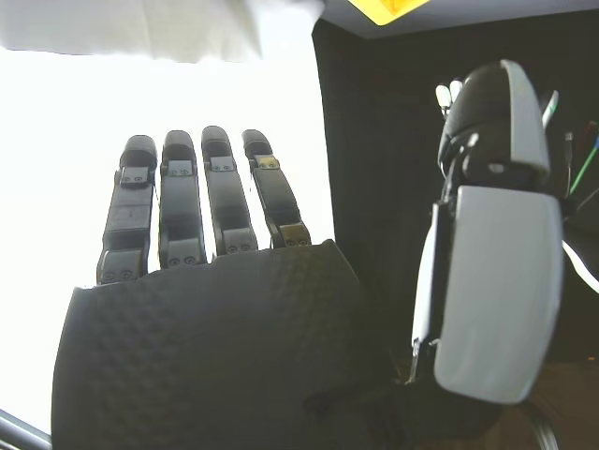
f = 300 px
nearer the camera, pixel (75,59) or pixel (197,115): pixel (75,59)
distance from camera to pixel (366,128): 0.72 meters
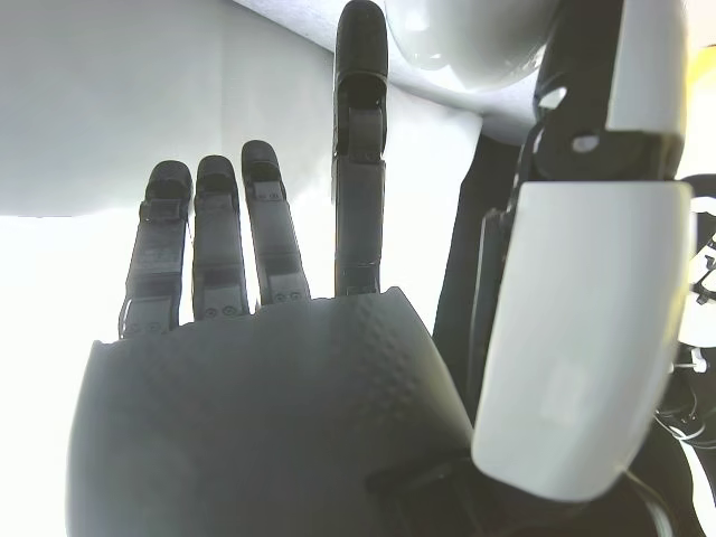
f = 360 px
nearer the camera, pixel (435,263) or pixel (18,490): pixel (18,490)
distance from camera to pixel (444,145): 0.40 meters
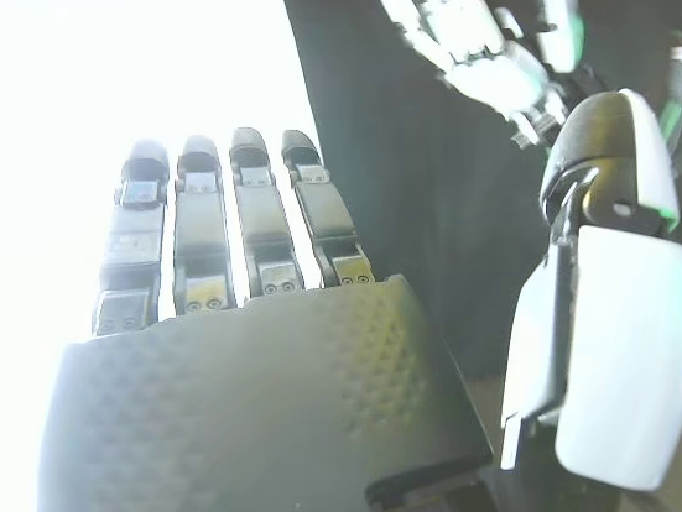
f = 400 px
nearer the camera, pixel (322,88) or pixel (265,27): pixel (265,27)
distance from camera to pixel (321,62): 0.60 meters
